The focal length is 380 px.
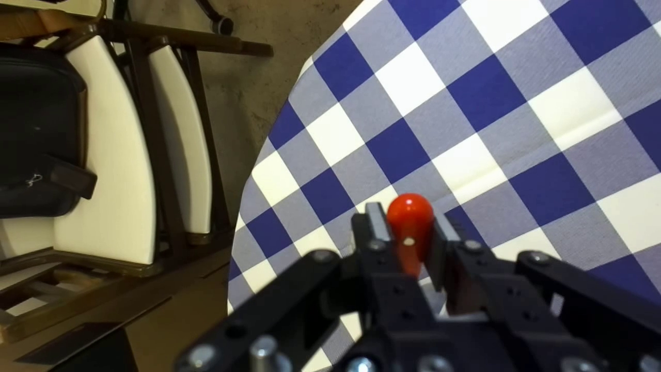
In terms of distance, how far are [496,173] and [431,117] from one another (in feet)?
0.22

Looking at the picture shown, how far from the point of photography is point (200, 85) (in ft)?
3.60

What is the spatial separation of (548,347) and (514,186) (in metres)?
0.24

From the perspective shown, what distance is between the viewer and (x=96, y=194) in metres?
0.87

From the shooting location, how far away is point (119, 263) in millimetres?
778

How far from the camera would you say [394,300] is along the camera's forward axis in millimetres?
93

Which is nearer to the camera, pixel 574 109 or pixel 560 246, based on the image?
pixel 574 109

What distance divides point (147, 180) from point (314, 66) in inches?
21.64

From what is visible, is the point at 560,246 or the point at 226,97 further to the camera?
the point at 226,97

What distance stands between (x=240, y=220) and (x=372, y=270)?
1.079ft

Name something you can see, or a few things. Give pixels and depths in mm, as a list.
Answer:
- spoon (410, 212): 155 mm

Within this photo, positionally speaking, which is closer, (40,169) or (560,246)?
(560,246)

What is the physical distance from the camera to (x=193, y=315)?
1.04 metres

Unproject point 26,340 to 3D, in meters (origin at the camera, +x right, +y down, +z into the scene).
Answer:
(-0.660, 0.337, 0.824)

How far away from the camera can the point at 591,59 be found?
0.846 ft

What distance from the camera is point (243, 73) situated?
4.722 feet

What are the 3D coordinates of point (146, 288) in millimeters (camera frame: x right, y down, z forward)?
(-454, 254, 940)

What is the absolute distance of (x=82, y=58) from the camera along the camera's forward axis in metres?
0.79
